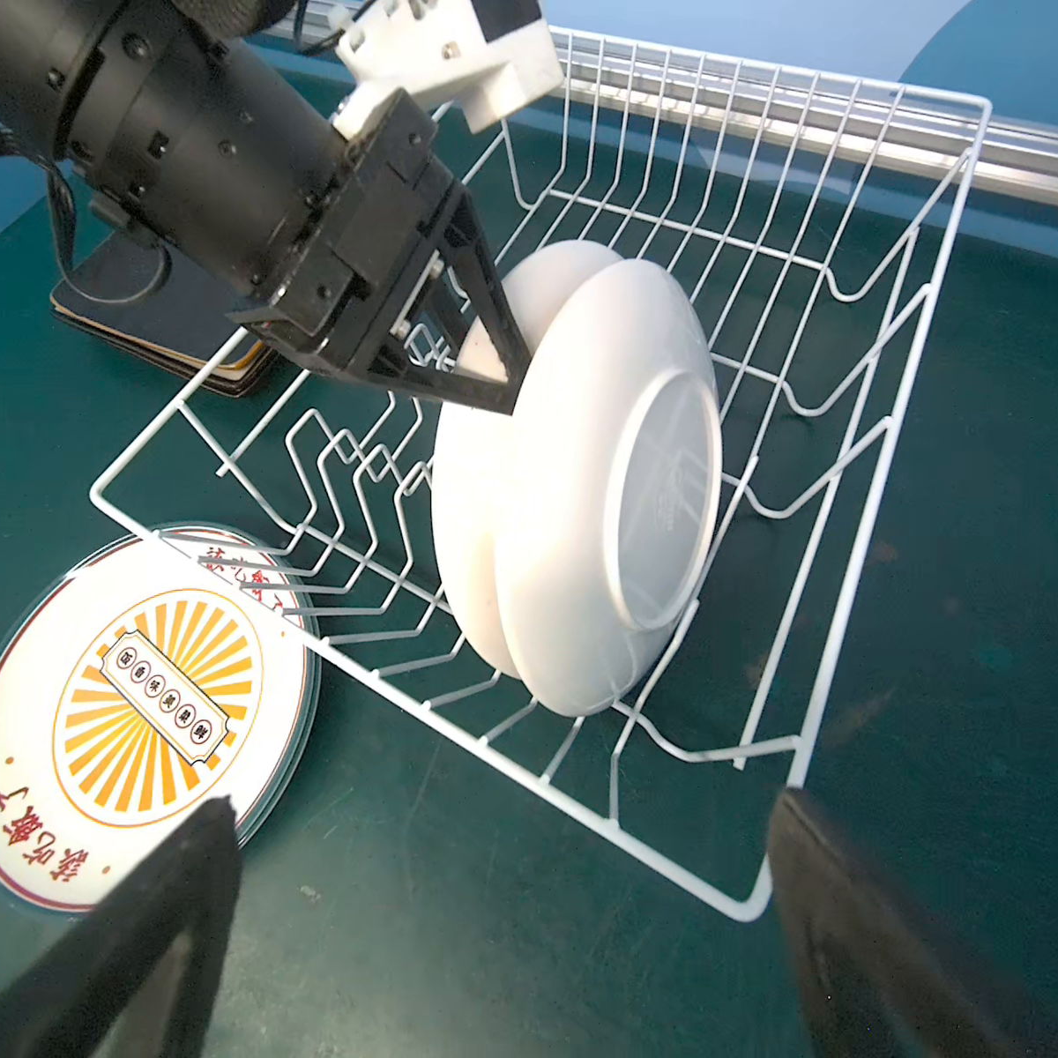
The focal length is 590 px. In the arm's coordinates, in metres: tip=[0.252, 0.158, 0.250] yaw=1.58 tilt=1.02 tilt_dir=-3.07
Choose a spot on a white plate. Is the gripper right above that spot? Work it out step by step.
White plate: pixel (612, 482)
Spot straight below the gripper: (535, 855)
Gap right in the picture: about 0.040 m
Gap up in the picture: about 0.114 m
Picture right, in the arm's axes = (cos(yaw), sin(yaw)) = (cos(1.58), sin(1.58)) = (-0.009, 1.000)
Picture up, in the arm's axes = (-sin(yaw), cos(yaw)) = (-1.000, -0.009)
Move = gap right * picture right + gap up * picture up = 0.040 * (-0.009, 1.000) + 0.114 * (-1.000, -0.009) = (-0.114, 0.039) m
Goal = tip + move = (0.252, 0.158) + (-0.114, 0.039) = (0.138, 0.197) m
Distance to move = sqrt((-0.114)^2 + 0.039^2) = 0.120 m
Lined up (within 0.02 m)? 0.120 >= 0.02, so no
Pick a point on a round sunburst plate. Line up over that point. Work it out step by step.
Round sunburst plate: pixel (147, 699)
Spot straight below the gripper: (535, 855)
Gap right in the picture: about -0.227 m
Gap up in the picture: about 0.078 m
Picture right, in the arm's axes = (cos(yaw), sin(yaw)) = (cos(1.58), sin(1.58)) = (-0.009, 1.000)
Picture up, in the arm's axes = (-sin(yaw), cos(yaw)) = (-1.000, -0.009)
Move = gap right * picture right + gap up * picture up = -0.227 * (-0.009, 1.000) + 0.078 * (-1.000, -0.009) = (-0.076, -0.228) m
Goal = tip + move = (0.252, 0.158) + (-0.076, -0.228) = (0.176, -0.070) m
Distance to move = sqrt((-0.076)^2 + (-0.228)^2) = 0.240 m
Lined up already (within 0.02 m)? 0.240 >= 0.02, so no
